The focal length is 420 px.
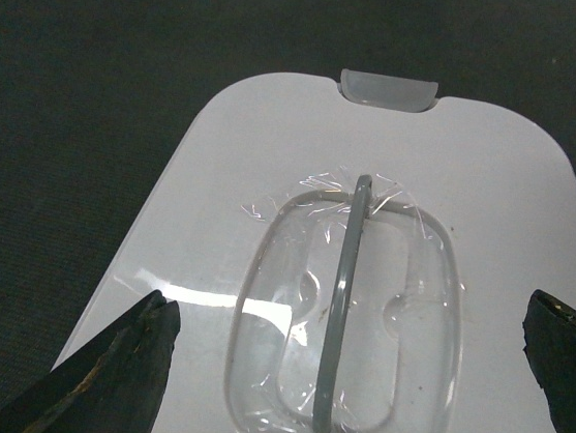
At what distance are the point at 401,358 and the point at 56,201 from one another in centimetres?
21.2

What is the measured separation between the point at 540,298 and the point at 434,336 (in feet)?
0.31

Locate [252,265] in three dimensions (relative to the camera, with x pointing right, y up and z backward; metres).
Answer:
(-0.017, -0.025, -0.210)

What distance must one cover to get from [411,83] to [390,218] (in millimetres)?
114

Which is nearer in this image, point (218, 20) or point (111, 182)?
point (111, 182)

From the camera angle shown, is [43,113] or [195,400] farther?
[43,113]

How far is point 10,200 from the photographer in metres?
0.26

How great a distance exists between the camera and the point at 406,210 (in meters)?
0.22

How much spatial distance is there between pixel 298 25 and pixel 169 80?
12.6 cm

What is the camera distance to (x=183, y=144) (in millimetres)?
260

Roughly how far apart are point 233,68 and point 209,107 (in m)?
0.07

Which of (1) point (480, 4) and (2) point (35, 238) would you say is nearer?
(2) point (35, 238)

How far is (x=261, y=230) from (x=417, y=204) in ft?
0.28

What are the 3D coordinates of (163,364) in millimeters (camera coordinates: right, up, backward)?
(-29, -34, -99)

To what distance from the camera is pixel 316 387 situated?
17.0cm

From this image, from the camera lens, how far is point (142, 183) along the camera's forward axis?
0.26m

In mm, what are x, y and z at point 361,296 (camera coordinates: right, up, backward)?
(35, -38, -196)

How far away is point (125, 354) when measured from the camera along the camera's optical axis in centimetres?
8.2

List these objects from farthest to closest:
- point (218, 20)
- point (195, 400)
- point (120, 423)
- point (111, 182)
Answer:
1. point (218, 20)
2. point (111, 182)
3. point (195, 400)
4. point (120, 423)

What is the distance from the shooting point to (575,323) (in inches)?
3.24

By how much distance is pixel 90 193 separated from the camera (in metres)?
0.26

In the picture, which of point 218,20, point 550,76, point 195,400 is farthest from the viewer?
point 218,20

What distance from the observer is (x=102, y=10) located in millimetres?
386
